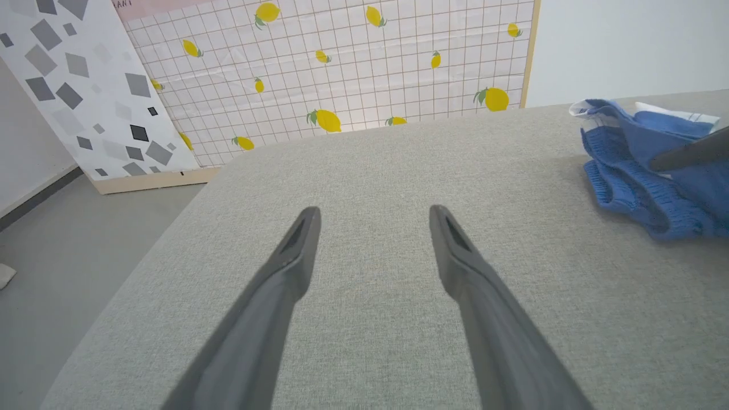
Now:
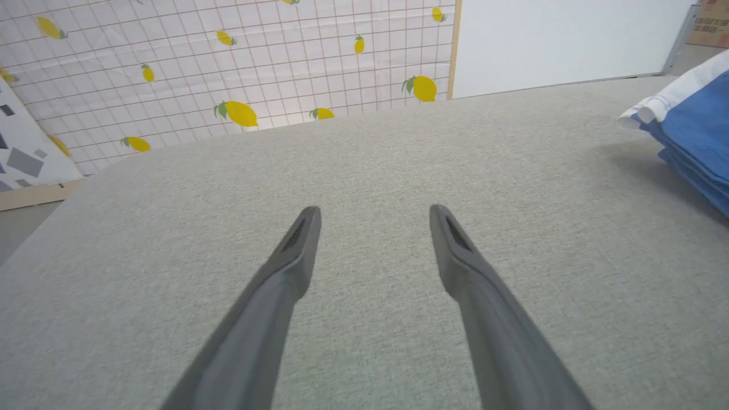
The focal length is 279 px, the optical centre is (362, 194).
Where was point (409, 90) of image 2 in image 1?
[480, 101]
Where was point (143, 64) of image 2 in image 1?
[256, 77]
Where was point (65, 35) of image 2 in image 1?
[201, 54]
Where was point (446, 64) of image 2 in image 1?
[520, 76]
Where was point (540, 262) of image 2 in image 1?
[591, 226]
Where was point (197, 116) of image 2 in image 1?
[293, 121]
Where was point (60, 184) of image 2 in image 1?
[181, 172]
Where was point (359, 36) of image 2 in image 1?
[436, 52]
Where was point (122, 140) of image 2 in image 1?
[233, 139]
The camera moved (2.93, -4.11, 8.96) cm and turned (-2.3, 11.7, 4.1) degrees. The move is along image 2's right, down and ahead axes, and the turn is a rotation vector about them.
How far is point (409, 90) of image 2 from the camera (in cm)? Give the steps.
Same point in image 1: (480, 101)
Lens distortion: small
Corrected for the turn = (480, 101) rotated by (2.3, -11.7, -4.1) degrees = (412, 88)
Disparity in x = 412 - 409 = 3 px, too small to triangulate
Depth by eye ≈ 90.9 cm
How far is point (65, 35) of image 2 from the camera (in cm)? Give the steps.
Same point in image 1: (201, 54)
Lens distortion: too large to triangulate
Depth by eye ≈ 66.2 cm
